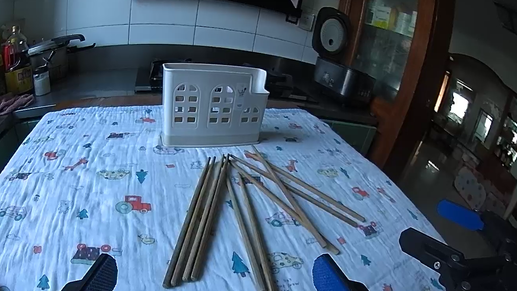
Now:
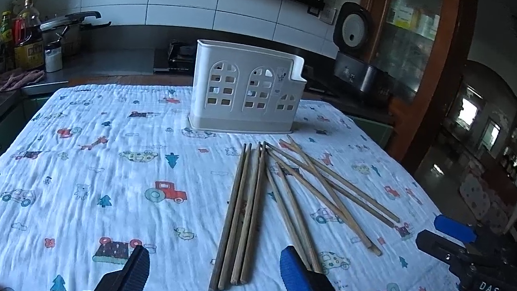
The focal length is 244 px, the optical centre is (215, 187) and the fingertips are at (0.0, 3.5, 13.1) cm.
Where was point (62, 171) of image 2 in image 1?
[48, 189]
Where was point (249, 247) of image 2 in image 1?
[202, 249]
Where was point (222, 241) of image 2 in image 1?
[178, 244]
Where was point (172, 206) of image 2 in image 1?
[138, 216]
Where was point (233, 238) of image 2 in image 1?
[188, 242]
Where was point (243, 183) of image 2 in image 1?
[203, 193]
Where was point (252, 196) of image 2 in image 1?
[209, 205]
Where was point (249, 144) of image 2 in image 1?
[213, 157]
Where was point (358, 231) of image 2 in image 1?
[314, 232]
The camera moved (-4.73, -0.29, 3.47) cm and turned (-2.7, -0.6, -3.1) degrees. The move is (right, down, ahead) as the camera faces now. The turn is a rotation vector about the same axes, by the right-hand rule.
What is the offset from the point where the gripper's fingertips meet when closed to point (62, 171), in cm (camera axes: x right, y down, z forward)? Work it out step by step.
In image 1: (48, 189)
Lens distortion: too large to triangulate
Estimated depth ~ 26.5 cm
Right of the camera ~ -19.4 cm
Down from the camera ~ -2.1 cm
Offset = (right, down, depth) - fingertips = (-19.4, -2.1, 26.5) - (0.0, 3.5, 13.1) = (-19.4, -5.6, 13.4) cm
Between the fingers? no
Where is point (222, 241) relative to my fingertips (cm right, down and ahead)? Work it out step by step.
In image 1: (178, 244)
Lens distortion: small
With the camera's turn undone = (178, 244) rotated by (2.7, 0.6, 3.1) degrees = (178, 230)
Parallax in x = 178 - 222 = -44 px
Pixels from centre = 178 - 215 = -37 px
Depth = (focal length * move right - pixels from centre * move ahead) / parallax = (244 * (-4.73) - (-37) * 3.47) / (-44) = (-1154.12 - (-128.39)) / (-44) = -1025.73 / (-44) = 23.3 cm
Right of the camera = (x - centre x) * depth / focal length = (222 - 215) * 23.3 / 244 = 0.7 cm
Down from the camera = (y - centre y) * depth / focal length = (241 - 187) * 23.3 / 244 = 5.2 cm
Offset = (right, down, depth) - fingertips = (0.7, 5.2, 23.3) - (0.0, 3.5, 13.1) = (0.7, 1.7, 10.2) cm
Between the fingers? no
